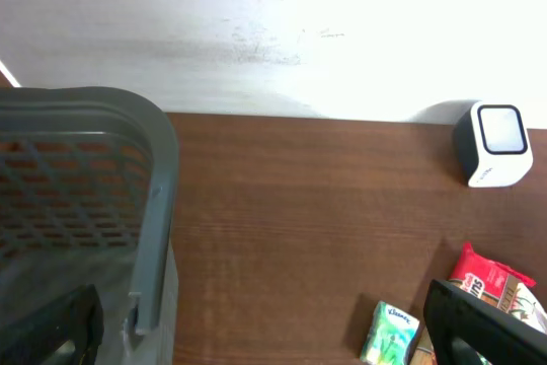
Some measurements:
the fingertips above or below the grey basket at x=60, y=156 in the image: below
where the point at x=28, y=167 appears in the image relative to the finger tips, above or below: above
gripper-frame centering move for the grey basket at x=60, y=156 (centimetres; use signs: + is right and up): [-17.6, -3.1]
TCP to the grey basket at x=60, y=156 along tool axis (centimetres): 19.1
